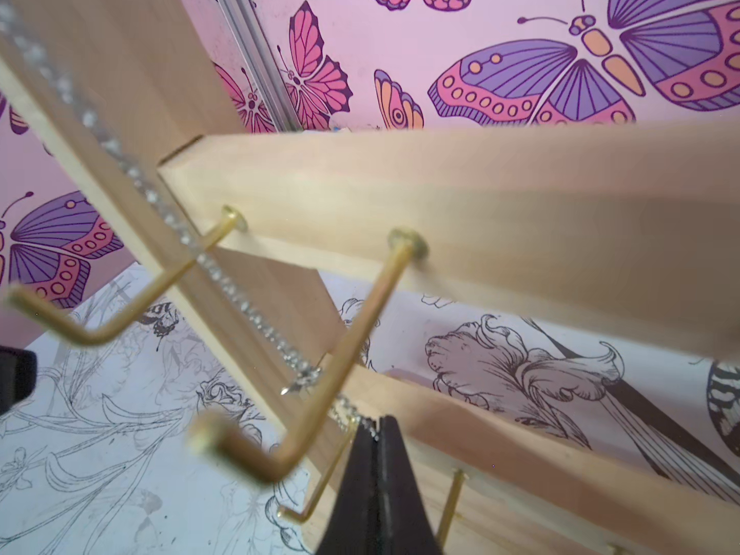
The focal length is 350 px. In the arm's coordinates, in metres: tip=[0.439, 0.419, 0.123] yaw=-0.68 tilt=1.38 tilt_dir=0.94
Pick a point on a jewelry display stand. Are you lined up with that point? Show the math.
Jewelry display stand: pixel (531, 195)
Spot straight below the gripper: (441, 551)
Offset right in the image ≈ 0.037 m
Offset up in the image ≈ -0.011 m (as if seen from straight overhead; perspective puts the point's pixel above the landing spot)
Image right, in the arm's axes = (cos(yaw), sin(yaw)) = (cos(-0.68), sin(-0.68)) = (0.778, -0.629)
Image up, in the arm's axes = (-sin(yaw), cos(yaw)) = (0.629, 0.778)
Move = offset right × image right + offset up × image up = 0.037 × (0.778, -0.629) + (-0.011) × (0.629, 0.778) = (0.022, -0.032) m
New position = tip + move = (0.439, 0.419) + (0.022, -0.032) = (0.461, 0.387) m
Distance to move = √(0.022² + (-0.032)²) = 0.039 m
Lined up (within 0.02 m)? 0.039 ≥ 0.02, so no
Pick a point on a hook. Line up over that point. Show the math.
Hook: pixel (368, 313)
Spot straight below the gripper: (441, 551)
Offset right in the image ≈ 0.016 m (as if seen from straight overhead; perspective puts the point's pixel left of the landing spot)
Offset up in the image ≈ -0.015 m (as if seen from straight overhead; perspective puts the point's pixel above the landing spot)
Image right, in the arm's axes = (cos(yaw), sin(yaw)) = (cos(-0.68), sin(-0.68)) = (0.778, -0.629)
Image up, in the arm's axes = (-sin(yaw), cos(yaw)) = (0.629, 0.778)
Move = offset right × image right + offset up × image up = 0.016 × (0.778, -0.629) + (-0.015) × (0.629, 0.778) = (0.003, -0.022) m
New position = tip + move = (0.439, 0.419) + (0.003, -0.022) = (0.442, 0.397) m
Distance to move = √(0.003² + (-0.022)²) = 0.022 m
Lined up already (within 0.02 m)? 0.022 ≥ 0.02, so no
